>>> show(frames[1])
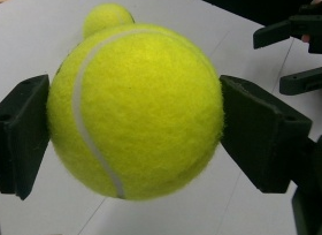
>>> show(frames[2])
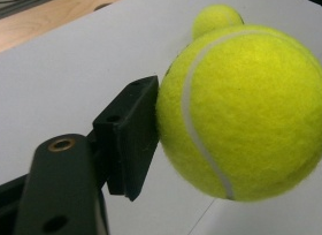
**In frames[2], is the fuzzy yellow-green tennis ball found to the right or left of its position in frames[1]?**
Right.

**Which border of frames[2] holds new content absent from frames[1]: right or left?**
Left.

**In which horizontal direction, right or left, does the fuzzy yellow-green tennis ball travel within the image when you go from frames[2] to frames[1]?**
Left.

